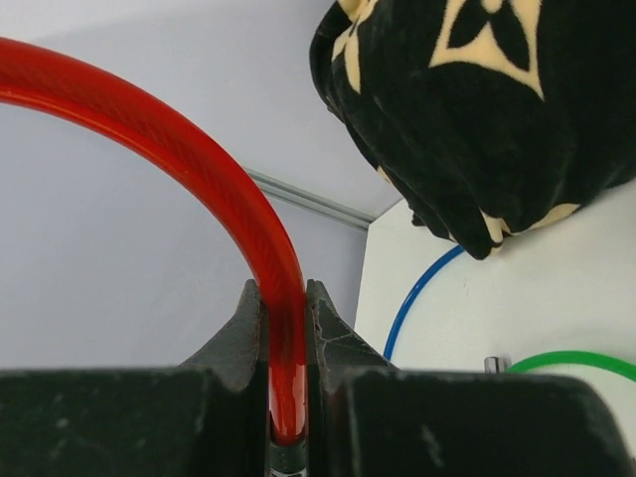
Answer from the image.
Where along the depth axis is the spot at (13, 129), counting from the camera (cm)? 78.1
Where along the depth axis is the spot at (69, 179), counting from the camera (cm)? 79.1
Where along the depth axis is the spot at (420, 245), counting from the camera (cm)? 75.1
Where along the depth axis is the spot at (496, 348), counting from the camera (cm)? 51.2
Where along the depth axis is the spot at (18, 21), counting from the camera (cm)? 68.2
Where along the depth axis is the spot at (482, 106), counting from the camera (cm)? 39.8
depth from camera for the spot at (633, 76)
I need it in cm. 32.0
